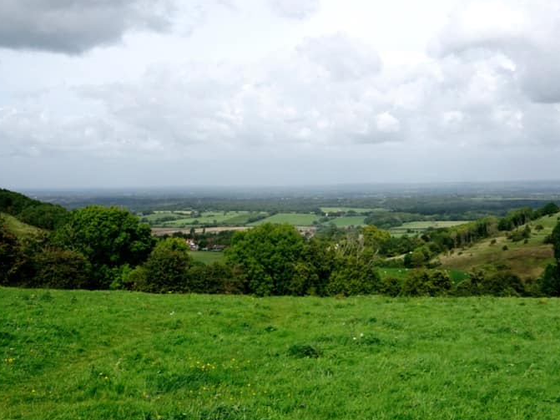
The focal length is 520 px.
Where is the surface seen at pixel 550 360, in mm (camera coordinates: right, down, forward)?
(7242, 3989, 13887)

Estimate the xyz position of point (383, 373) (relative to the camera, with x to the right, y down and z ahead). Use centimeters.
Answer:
(260, 400, 1326)

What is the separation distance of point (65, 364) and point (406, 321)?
11.9m

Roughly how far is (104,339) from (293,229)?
39.8m

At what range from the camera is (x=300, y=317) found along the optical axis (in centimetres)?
2203

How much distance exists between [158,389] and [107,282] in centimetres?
4431

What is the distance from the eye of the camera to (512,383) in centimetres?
1212

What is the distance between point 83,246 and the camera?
54799 millimetres

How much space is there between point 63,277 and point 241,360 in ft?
103

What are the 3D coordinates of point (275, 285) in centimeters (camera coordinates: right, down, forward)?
(-22, 719, 5231)

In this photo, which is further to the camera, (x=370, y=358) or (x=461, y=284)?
(x=461, y=284)

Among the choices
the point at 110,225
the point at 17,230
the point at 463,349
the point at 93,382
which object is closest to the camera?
the point at 93,382

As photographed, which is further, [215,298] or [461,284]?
[461,284]

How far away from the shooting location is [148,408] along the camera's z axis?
1117 cm

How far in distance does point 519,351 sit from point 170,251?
3347 centimetres

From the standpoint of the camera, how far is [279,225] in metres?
57.9

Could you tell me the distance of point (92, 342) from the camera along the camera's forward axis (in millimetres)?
16687

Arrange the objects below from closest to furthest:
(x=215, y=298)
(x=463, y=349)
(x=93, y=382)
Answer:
(x=93, y=382) < (x=463, y=349) < (x=215, y=298)

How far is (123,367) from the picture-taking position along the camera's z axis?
1377cm

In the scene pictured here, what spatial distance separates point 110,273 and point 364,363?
4522 centimetres

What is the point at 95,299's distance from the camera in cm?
2507

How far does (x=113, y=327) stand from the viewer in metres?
18.7
